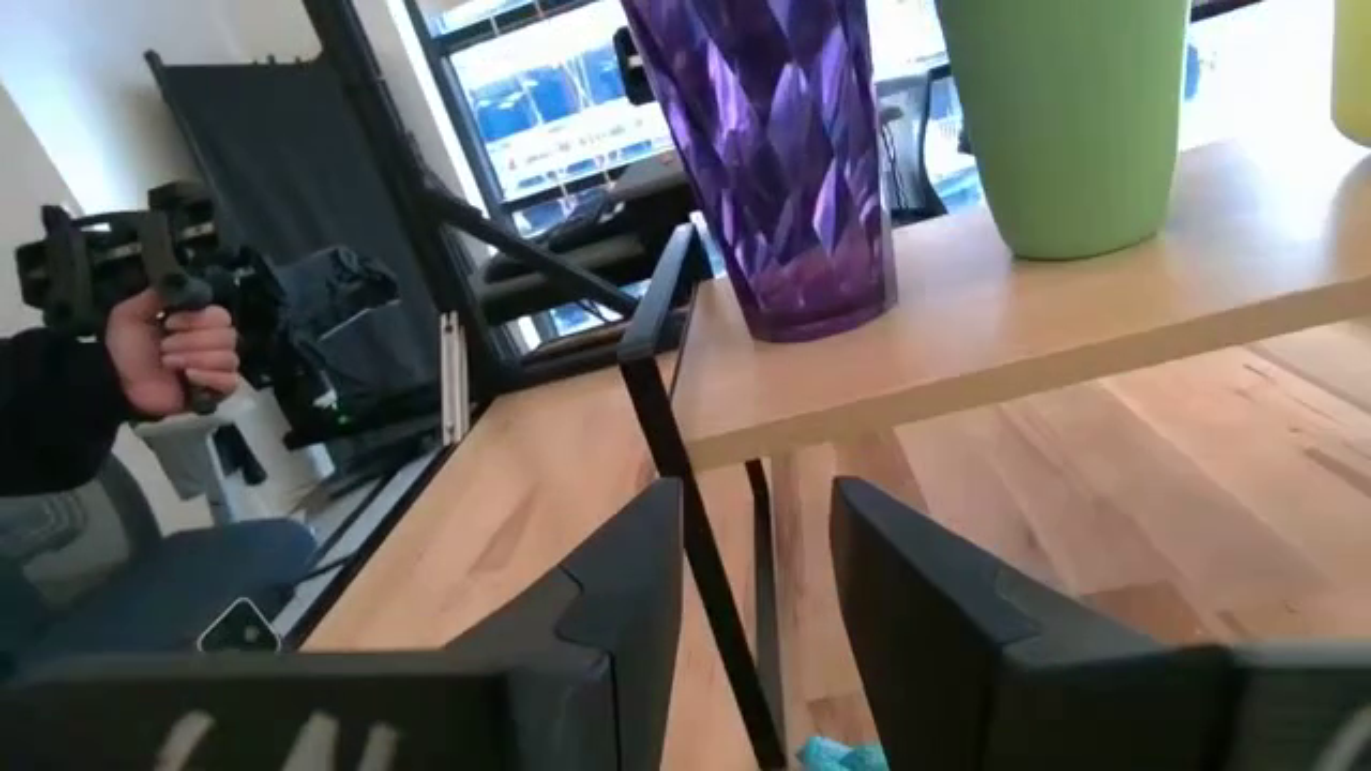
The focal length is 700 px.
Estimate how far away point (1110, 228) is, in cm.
24.6
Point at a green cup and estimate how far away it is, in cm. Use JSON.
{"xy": [1067, 65], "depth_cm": 22.2}
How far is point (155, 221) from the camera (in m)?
0.669
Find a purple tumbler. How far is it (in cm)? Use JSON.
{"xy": [759, 63], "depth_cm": 22.3}
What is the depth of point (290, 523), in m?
1.507
